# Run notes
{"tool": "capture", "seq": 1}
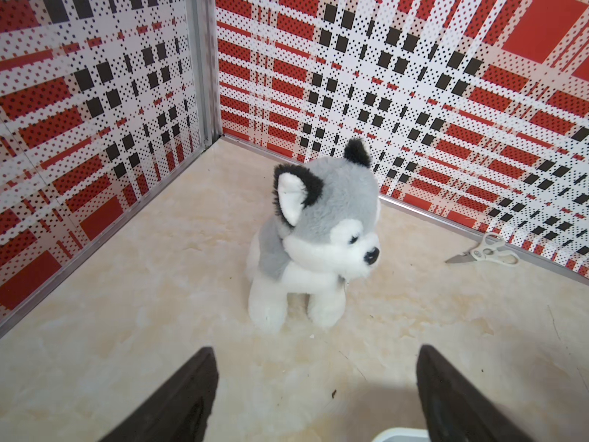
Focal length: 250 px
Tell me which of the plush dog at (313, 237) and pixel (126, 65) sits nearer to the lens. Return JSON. {"estimate": "plush dog at (313, 237)"}
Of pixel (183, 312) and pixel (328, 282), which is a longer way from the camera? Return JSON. {"estimate": "pixel (183, 312)"}
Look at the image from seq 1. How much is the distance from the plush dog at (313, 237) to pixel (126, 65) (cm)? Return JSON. {"estimate_cm": 37.7}
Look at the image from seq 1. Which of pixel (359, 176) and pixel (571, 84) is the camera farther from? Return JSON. {"estimate": "pixel (571, 84)"}
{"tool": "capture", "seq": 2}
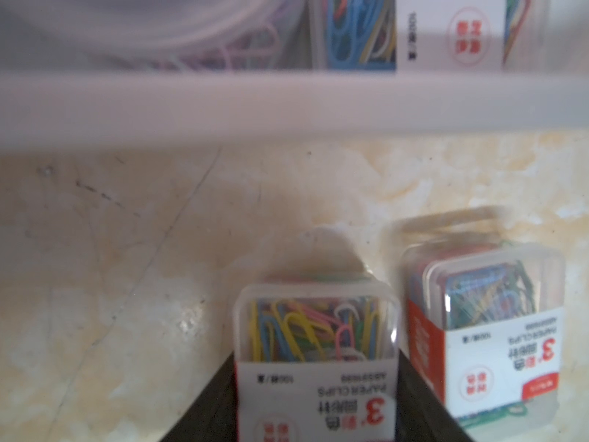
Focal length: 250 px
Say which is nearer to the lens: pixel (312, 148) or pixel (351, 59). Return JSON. {"estimate": "pixel (351, 59)"}
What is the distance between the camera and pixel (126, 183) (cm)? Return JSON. {"estimate_cm": 8.8}
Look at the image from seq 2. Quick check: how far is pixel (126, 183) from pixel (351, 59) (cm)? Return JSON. {"estimate_cm": 8.0}
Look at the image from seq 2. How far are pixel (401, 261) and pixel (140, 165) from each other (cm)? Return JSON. {"estimate_cm": 10.3}
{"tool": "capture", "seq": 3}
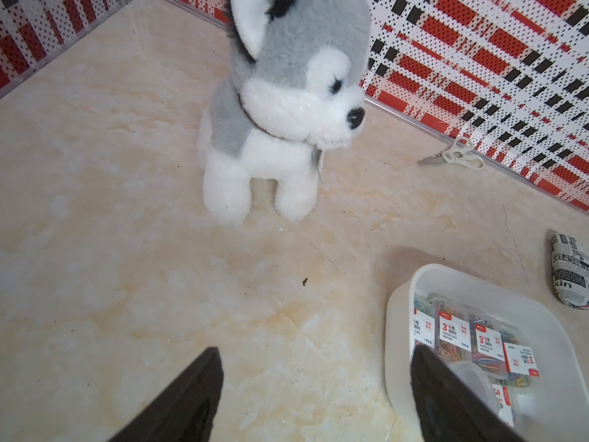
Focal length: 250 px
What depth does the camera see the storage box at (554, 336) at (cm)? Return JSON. {"estimate_cm": 29.7}
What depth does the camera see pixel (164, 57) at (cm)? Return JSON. {"estimate_cm": 38.4}
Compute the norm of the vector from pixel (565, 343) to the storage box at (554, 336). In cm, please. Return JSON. {"estimate_cm": 1.1}
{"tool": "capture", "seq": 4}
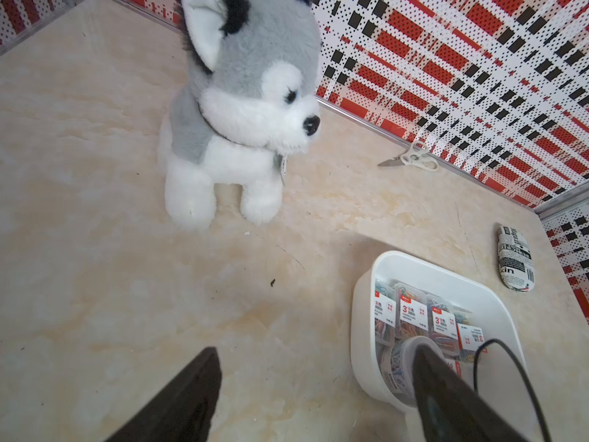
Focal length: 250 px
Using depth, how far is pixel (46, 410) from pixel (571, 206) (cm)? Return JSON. {"estimate_cm": 109.8}
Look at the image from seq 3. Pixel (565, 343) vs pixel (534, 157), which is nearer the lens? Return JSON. {"estimate": "pixel (565, 343)"}
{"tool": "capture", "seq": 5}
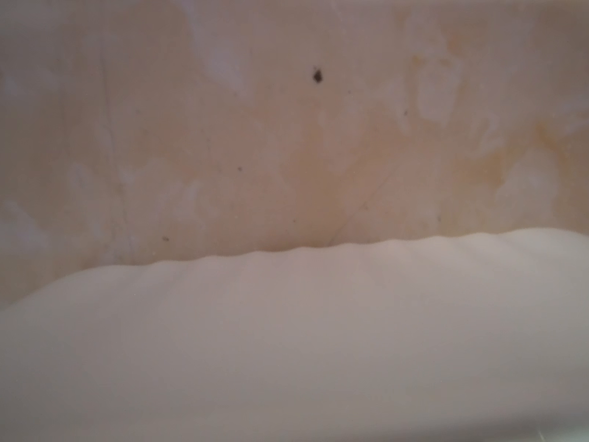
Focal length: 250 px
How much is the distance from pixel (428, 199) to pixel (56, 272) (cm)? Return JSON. {"estimate_cm": 13.3}
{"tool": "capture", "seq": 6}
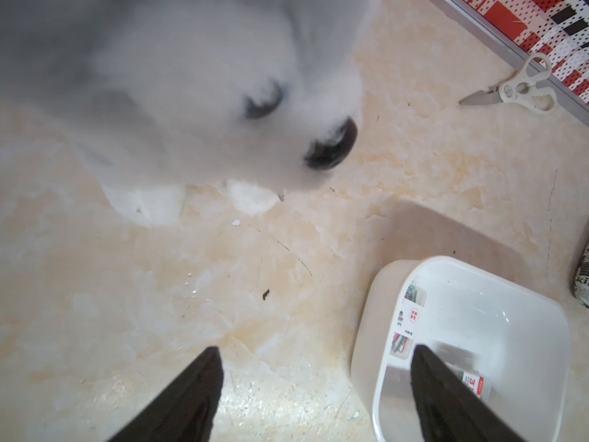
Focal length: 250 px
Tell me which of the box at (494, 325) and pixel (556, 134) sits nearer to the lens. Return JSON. {"estimate": "box at (494, 325)"}
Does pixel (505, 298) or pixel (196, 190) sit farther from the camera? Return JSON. {"estimate": "pixel (505, 298)"}
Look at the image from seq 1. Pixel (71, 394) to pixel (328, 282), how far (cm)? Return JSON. {"estimate_cm": 28.7}
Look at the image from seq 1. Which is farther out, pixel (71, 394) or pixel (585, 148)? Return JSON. {"estimate": "pixel (585, 148)"}
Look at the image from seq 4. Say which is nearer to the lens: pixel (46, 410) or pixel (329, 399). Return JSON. {"estimate": "pixel (46, 410)"}
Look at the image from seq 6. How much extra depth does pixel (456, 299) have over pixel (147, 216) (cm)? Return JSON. {"estimate_cm": 9.7}
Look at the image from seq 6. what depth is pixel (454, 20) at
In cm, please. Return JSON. {"estimate_cm": 30.2}
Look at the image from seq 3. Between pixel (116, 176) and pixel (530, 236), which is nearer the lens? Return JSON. {"estimate": "pixel (116, 176)"}
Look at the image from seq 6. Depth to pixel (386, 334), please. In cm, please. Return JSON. {"estimate_cm": 19.5}
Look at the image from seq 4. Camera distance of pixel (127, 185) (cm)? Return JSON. {"estimate_cm": 30.2}
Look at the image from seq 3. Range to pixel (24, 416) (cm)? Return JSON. {"estimate_cm": 19.9}
